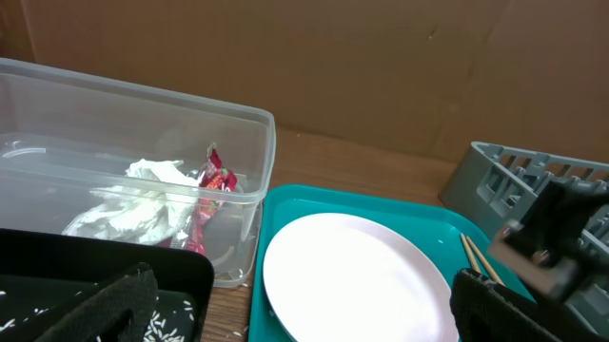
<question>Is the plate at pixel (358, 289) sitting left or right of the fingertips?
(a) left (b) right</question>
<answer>(b) right</answer>
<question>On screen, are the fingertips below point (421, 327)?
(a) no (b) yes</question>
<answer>(a) no</answer>
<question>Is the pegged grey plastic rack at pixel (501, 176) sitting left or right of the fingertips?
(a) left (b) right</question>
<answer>(b) right</answer>
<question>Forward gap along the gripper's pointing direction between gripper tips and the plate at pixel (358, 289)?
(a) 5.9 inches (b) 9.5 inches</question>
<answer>(a) 5.9 inches</answer>
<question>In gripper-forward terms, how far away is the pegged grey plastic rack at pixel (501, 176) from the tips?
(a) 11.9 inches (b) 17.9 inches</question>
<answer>(a) 11.9 inches</answer>
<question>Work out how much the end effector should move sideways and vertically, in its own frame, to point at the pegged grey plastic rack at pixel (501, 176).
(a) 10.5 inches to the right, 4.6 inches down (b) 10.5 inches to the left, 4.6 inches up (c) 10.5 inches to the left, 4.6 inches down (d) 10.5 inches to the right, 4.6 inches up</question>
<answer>(a) 10.5 inches to the right, 4.6 inches down</answer>
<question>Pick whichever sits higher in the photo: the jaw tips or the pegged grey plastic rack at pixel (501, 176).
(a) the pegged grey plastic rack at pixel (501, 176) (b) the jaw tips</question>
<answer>(a) the pegged grey plastic rack at pixel (501, 176)</answer>
